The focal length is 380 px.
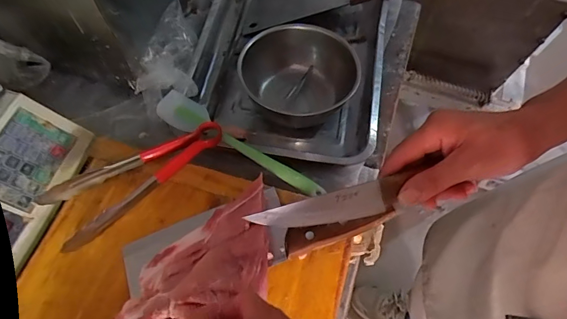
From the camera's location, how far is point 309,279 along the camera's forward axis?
0.423 meters

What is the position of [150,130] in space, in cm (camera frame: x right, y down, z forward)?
(-18.6, -4.1, 52.9)

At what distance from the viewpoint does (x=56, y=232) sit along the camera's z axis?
1.463 feet

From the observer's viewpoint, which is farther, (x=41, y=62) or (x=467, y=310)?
(x=467, y=310)

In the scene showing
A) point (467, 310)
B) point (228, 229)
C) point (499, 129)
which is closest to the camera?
point (499, 129)

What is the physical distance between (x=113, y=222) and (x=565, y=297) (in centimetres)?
49.0

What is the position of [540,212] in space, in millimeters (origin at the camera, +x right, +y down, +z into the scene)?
(313, 64, 460)

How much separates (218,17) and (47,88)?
0.292m

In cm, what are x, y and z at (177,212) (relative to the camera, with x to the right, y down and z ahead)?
(-13.0, 6.5, 46.5)

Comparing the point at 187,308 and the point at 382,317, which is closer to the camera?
the point at 187,308

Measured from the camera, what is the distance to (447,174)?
0.350 m

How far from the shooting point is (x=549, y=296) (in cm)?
38.7

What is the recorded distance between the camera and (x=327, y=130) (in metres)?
0.563

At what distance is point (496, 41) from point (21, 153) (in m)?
0.934

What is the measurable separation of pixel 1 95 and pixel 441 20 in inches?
33.40

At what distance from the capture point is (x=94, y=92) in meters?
0.585

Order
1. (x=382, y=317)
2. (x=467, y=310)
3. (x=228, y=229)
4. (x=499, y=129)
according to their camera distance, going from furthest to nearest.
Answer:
(x=382, y=317)
(x=467, y=310)
(x=228, y=229)
(x=499, y=129)

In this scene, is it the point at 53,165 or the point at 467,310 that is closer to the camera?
the point at 53,165

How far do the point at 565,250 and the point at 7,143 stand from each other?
2.094 ft

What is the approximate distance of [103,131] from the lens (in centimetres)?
53.0

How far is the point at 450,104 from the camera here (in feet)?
3.247

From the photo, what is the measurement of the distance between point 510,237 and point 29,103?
25.68 inches

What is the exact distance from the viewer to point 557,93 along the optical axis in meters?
0.343
